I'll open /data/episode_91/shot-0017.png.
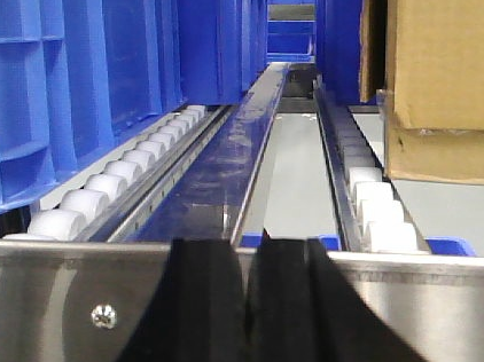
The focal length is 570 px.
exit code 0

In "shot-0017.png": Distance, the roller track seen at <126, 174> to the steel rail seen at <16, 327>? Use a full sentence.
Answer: Going straight from the roller track seen at <126, 174> to the steel rail seen at <16, 327> covers 20.6 cm.
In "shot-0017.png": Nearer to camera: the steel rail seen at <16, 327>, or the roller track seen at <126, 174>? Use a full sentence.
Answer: Between the roller track seen at <126, 174> and the steel rail seen at <16, 327>, the nearer to the camera turns out to be the steel rail.
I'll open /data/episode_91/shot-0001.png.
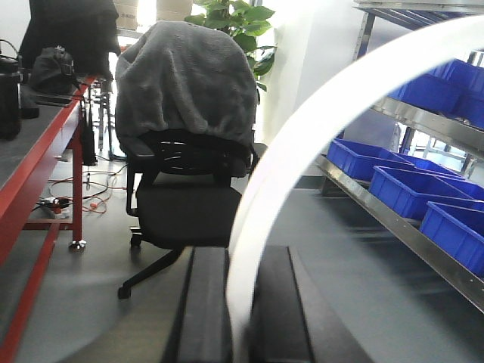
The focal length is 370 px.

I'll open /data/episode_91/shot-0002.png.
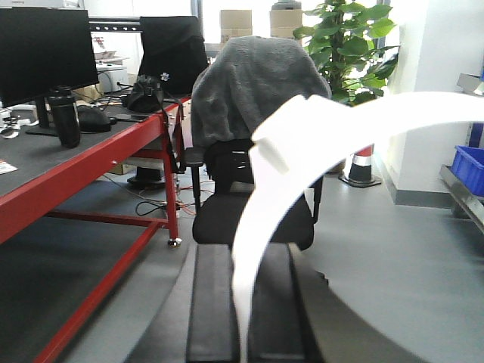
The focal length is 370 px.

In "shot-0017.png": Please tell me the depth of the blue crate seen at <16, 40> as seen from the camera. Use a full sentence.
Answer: The camera sees the blue crate seen at <16, 40> at a depth of 27.4 cm.
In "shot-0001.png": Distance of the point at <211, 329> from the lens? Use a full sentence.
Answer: The point at <211, 329> is at a depth of 7.3 cm.
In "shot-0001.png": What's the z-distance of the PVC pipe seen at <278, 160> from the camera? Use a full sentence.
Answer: The estimated depth of the PVC pipe seen at <278, 160> from the camera is 8.4 cm.
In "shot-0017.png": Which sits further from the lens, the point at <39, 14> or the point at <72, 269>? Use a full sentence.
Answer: Between the point at <72, 269> and the point at <39, 14>, the one lying at greater depth is the point at <39, 14>.
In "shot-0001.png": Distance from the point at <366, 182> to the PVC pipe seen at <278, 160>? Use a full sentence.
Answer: distance from the PVC pipe seen at <278, 160> to the point at <366, 182> is roughly 226.4 cm
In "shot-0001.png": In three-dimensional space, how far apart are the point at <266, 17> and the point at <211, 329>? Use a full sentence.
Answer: Between the point at <266, 17> and the point at <211, 329>, the distance is 289.7 cm.
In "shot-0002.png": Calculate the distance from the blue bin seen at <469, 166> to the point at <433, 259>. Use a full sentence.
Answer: The straight-line distance between the blue bin seen at <469, 166> and the point at <433, 259> is 50.2 cm.
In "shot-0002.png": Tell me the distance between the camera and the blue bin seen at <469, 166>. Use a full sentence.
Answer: In camera coordinates, the blue bin seen at <469, 166> has a depth of 186.6 cm.
